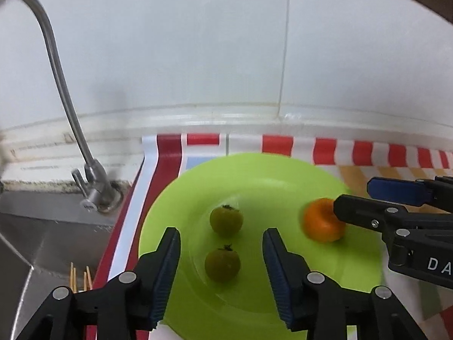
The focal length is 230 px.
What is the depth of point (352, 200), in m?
0.135
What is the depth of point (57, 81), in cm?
15.5
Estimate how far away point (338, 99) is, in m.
0.272
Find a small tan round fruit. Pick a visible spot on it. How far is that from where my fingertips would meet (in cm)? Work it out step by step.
Where the fingertips would meet: at (220, 235), depth ≈ 13.1 cm
Small tan round fruit: at (223, 264), depth ≈ 16.5 cm
Forward = object depth - fingertip depth = 16.5 - 13.1 = 3.4 cm
Right of the fingertips ≈ 0.2 cm
Down from the fingertips ≈ 3.2 cm
Distance = √(forward² + right² + down²) = √(3.4² + 0.2² + 3.2²) = 4.7 cm
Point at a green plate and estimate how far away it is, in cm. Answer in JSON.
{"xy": [233, 322], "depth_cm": 14.4}
